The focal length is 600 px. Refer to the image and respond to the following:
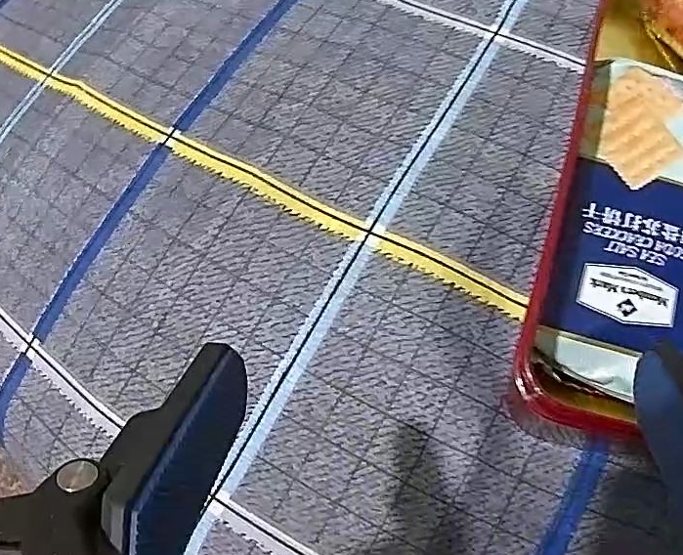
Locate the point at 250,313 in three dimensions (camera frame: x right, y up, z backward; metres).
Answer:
(-0.033, -0.013, -0.218)

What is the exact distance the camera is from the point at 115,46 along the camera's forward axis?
28.6 centimetres

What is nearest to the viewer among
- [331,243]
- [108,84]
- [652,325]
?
[652,325]

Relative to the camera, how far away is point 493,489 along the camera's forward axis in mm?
179

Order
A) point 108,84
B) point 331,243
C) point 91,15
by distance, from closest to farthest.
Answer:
point 331,243, point 108,84, point 91,15

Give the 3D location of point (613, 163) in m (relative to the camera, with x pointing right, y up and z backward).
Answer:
(0.087, 0.036, -0.177)

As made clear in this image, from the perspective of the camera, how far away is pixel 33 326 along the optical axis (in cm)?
23.4

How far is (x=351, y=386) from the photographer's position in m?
0.20

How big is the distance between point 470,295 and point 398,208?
43mm

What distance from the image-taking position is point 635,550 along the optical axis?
16.2cm

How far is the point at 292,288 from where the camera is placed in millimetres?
219

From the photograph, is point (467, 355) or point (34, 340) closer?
point (467, 355)

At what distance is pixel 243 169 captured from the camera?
23.9 cm

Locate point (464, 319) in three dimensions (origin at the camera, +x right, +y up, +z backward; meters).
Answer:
(0.041, -0.014, -0.201)

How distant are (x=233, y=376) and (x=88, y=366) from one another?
0.14 m

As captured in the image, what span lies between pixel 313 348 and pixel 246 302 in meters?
0.03

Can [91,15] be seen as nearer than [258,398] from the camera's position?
No

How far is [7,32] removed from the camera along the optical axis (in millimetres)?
315

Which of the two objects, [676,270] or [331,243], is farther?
[331,243]

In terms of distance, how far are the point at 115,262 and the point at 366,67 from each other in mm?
135

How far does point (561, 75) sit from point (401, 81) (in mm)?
69

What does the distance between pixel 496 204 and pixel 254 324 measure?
0.324 feet

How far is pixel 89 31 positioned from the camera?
29.7cm
